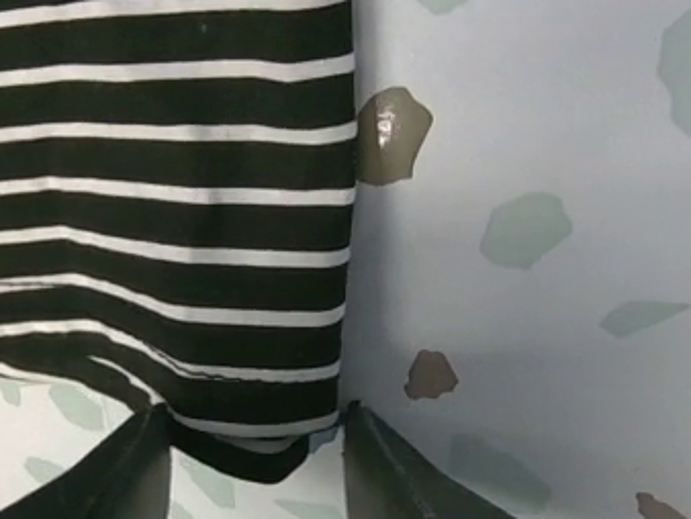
Euclidean the spot at pixel <512, 321>–the spot at pixel <162, 481> (millimeters): 63
nearer item, the spot at pixel <101, 385> vs the spot at pixel <512, 321>: spot at pixel <512, 321>
the spot at pixel <238, 313>–the spot at pixel <313, 456> distance (millimeters): 41
